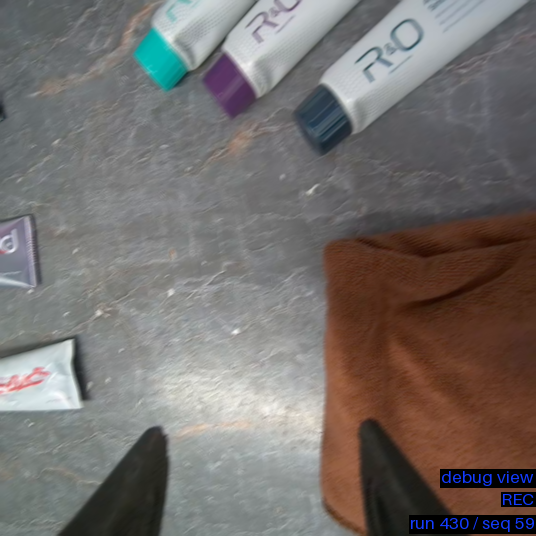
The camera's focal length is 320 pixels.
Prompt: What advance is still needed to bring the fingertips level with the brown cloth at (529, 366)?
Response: 4.7 cm

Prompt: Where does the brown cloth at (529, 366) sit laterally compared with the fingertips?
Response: 11.6 cm right

